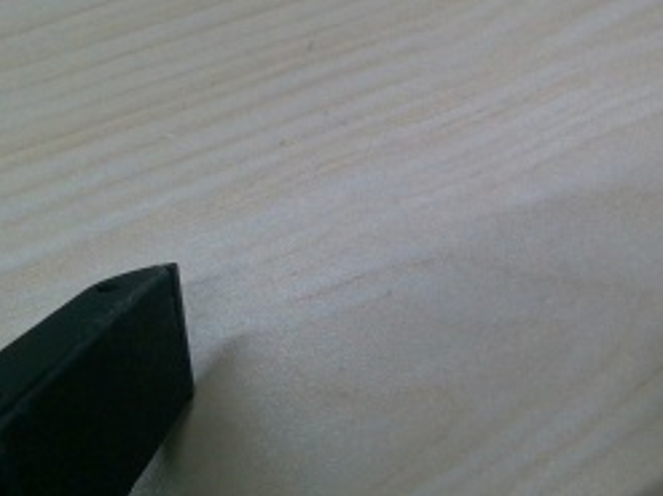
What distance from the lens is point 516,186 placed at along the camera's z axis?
0.113 m

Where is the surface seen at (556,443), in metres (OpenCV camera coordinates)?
(0.037, 0.032, 0.090)

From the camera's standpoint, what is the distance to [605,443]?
0.292 ft

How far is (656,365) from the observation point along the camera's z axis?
0.093 m

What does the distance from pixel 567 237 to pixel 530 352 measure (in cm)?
2.4

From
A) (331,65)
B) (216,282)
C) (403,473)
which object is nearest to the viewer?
(403,473)

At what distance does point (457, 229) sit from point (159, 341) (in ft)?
0.187

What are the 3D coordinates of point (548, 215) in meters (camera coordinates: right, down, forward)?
(0.042, -0.006, 0.109)

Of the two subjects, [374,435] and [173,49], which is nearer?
[374,435]

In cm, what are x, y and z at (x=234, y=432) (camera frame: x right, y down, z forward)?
(-1.6, 3.1, 10.0)

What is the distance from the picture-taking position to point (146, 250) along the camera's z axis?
0.118 meters

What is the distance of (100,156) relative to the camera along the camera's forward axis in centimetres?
13.1

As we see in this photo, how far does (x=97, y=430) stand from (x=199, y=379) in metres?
0.035

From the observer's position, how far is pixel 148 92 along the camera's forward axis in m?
0.137

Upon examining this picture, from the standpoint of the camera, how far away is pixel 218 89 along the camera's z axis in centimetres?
13.5

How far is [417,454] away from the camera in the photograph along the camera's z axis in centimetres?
9.3

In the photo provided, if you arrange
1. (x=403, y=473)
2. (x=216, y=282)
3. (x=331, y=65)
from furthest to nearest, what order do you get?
(x=331, y=65)
(x=216, y=282)
(x=403, y=473)

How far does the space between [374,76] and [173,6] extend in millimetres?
55

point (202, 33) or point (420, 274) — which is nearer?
point (420, 274)

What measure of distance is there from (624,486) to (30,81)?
14.8cm

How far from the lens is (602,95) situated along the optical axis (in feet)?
0.394

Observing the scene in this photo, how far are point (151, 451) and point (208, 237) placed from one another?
0.155ft
